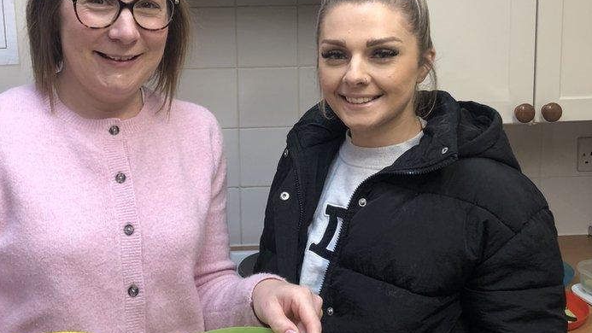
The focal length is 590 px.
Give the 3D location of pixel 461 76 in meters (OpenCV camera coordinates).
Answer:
(0.40, -0.22, 1.44)

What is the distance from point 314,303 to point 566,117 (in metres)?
0.95

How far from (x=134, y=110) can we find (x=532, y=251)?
708mm

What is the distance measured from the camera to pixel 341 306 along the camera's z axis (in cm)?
103

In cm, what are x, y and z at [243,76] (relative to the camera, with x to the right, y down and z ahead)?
(-15, -27, 172)

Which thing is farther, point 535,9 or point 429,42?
point 535,9

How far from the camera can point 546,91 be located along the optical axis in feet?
4.79

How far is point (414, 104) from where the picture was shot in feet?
3.72

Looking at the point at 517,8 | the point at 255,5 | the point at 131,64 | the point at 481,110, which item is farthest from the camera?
the point at 255,5

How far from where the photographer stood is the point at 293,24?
171 centimetres

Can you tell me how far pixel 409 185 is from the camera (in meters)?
1.03

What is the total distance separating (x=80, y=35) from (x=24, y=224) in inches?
12.1

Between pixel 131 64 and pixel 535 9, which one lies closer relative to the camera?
pixel 131 64

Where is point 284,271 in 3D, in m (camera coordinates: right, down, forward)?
(-0.02, 0.20, 1.12)

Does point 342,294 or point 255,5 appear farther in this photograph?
point 255,5

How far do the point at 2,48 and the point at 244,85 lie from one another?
2.21 ft

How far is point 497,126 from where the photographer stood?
1.05 m

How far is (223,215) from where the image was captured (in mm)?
1139

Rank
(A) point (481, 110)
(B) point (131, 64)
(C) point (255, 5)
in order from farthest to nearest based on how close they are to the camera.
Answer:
1. (C) point (255, 5)
2. (A) point (481, 110)
3. (B) point (131, 64)

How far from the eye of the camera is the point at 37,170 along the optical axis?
0.92 meters

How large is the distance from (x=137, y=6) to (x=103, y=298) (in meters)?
0.47

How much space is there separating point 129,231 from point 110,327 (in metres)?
0.16

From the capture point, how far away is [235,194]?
5.88 feet
